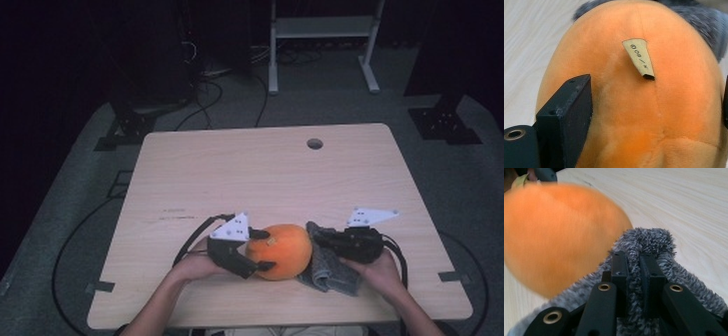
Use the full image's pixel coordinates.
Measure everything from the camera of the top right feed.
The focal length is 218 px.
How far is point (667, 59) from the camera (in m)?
0.092
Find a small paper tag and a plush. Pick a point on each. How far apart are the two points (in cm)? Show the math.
Small paper tag: pixel (639, 57), depth ≈ 9.0 cm
Plush: pixel (637, 115), depth ≈ 8.8 cm
Gap across the image ≈ 2.4 cm
Depth gap = 9.0 - 8.8 = 0.2 cm
Distance = sqrt(gap across the image^2 + depth gap^2) = sqrt(2.4^2 + 0.2^2) = 2.4 cm
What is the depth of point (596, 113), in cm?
9.4
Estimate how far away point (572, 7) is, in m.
0.307
